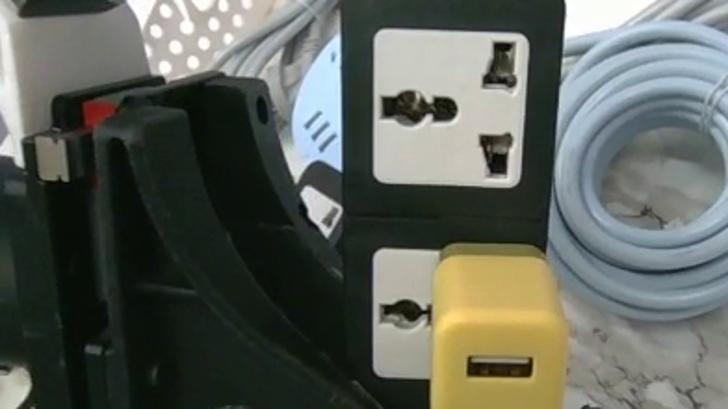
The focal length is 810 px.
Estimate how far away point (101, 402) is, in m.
0.191
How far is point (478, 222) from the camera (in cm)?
18.7
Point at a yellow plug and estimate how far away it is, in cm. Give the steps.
Pixel: (500, 326)
Endpoints: (431, 368), (565, 371)
Size in pixels = √((565 - 431)² + (371 - 368)²) = 134 px
Real size ≈ 2.6 cm
Depth = focal length × real size / size in pixels = 810 × 2.6 / 134 = 15.7 cm
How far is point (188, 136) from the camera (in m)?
0.180
